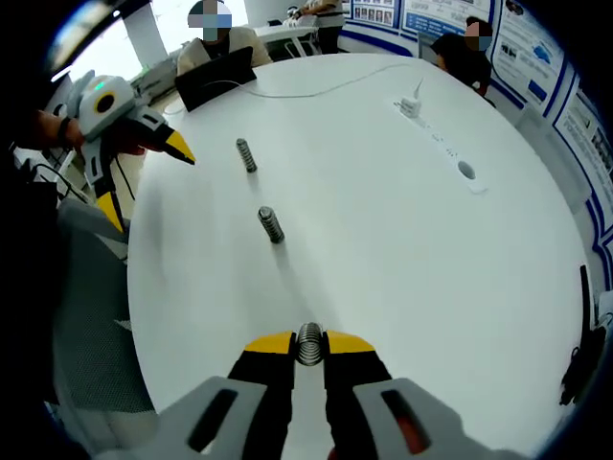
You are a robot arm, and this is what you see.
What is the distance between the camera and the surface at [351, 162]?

Around 0.271 m

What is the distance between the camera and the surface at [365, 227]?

Around 0.228 m

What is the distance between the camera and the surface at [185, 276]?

Around 0.215 m

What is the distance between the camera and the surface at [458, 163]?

Around 0.268 m

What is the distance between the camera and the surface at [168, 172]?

Around 0.302 m

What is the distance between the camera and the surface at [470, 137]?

Around 0.303 m

